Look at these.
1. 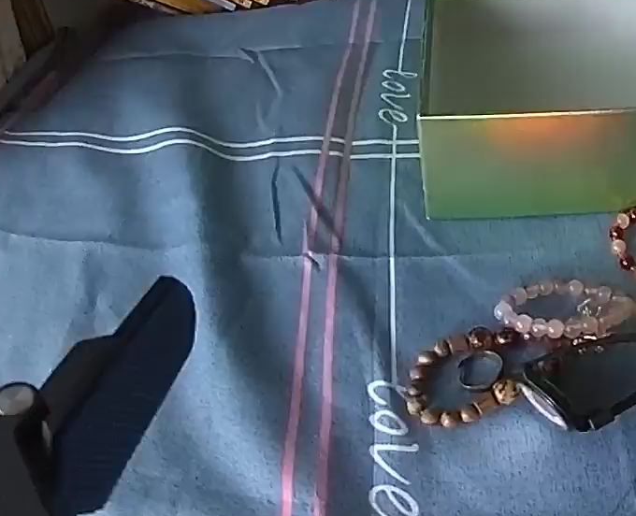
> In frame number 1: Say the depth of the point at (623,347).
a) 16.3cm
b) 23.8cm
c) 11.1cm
b)
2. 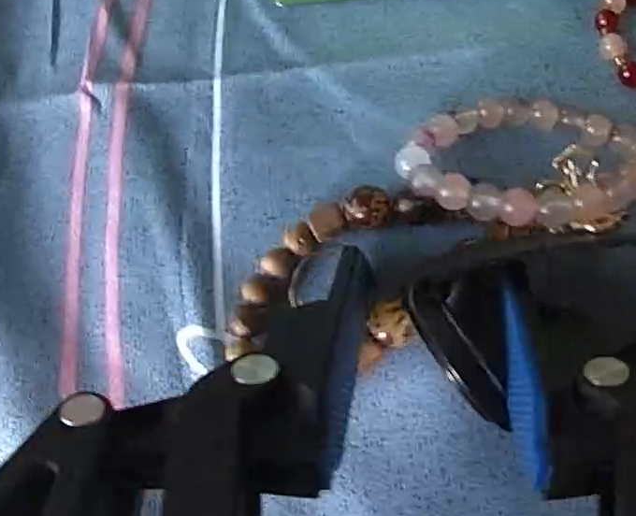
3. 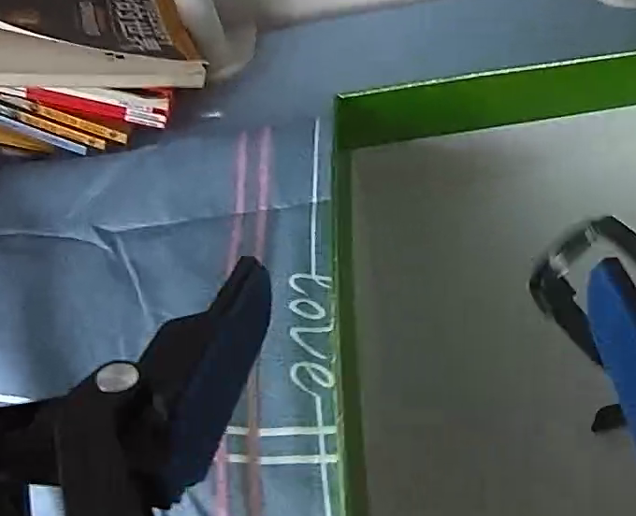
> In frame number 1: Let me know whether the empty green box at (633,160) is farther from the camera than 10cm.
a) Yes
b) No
a)
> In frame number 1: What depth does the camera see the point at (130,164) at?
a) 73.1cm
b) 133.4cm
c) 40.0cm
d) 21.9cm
c)
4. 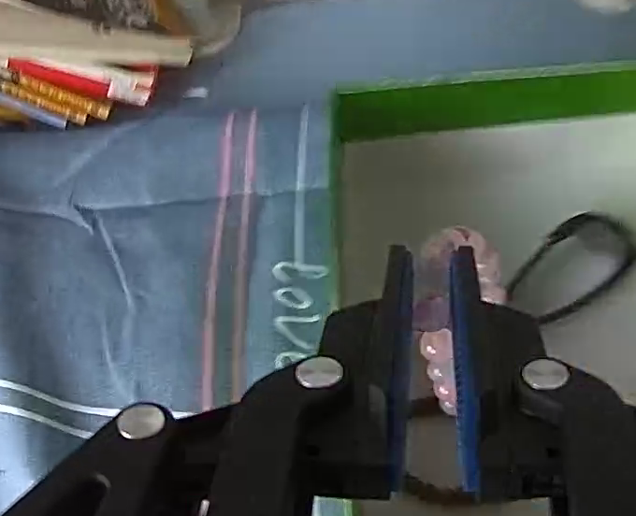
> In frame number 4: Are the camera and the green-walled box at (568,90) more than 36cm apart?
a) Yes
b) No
b)
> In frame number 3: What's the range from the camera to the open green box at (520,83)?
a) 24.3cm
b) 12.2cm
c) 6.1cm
a)
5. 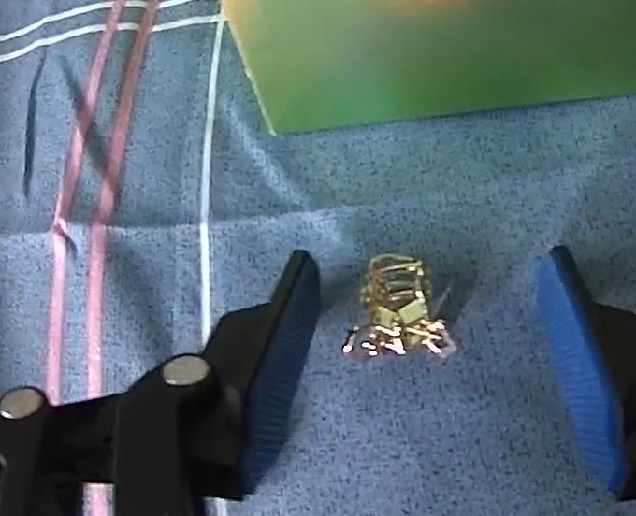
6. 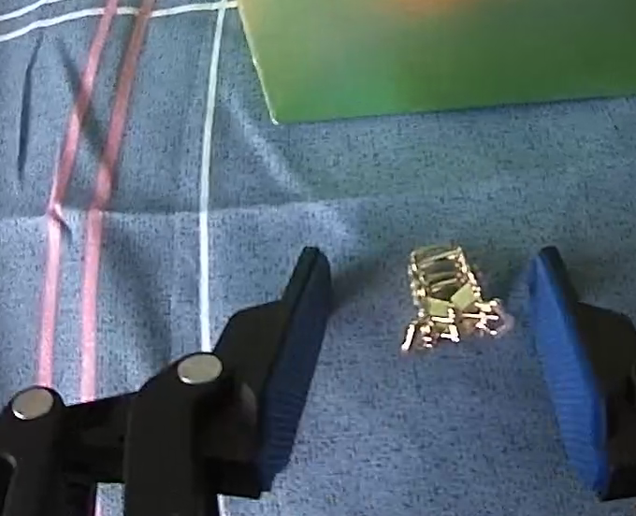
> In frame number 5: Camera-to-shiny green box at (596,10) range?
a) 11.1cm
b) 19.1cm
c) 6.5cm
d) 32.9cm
a)
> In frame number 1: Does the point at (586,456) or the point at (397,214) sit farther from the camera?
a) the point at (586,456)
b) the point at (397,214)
b)
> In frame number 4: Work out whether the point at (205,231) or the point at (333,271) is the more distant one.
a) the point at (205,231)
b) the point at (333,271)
a)
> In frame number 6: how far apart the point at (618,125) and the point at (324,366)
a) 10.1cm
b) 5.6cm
a)
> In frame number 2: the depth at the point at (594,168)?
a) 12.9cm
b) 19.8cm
a)
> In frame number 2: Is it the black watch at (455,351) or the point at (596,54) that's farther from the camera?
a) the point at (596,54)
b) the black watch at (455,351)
a)
